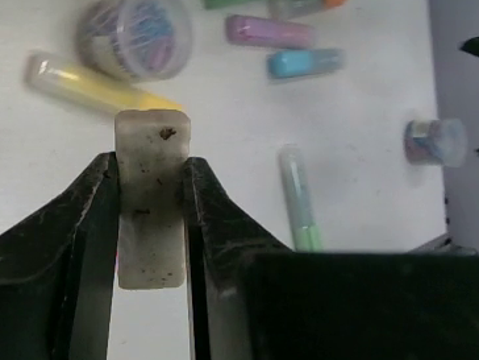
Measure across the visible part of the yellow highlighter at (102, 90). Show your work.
True size ≈ 2.1 cm
Endpoints: (97, 108), (107, 78)
Size in the image = √((107 − 97)² + (108 − 78)²) = 32 px
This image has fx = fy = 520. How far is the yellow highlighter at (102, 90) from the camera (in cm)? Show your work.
Distance = focal length × true size ÷ size in the image = 520 × 2.1 ÷ 32 = 34.1 cm
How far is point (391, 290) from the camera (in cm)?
3.3
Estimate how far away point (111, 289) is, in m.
0.13
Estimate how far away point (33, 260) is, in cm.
7.4
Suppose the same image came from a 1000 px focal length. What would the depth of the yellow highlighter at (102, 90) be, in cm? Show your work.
Distance = focal length × true size ÷ size in the image = 1000 × 2.1 ÷ 32 = 65.6 cm
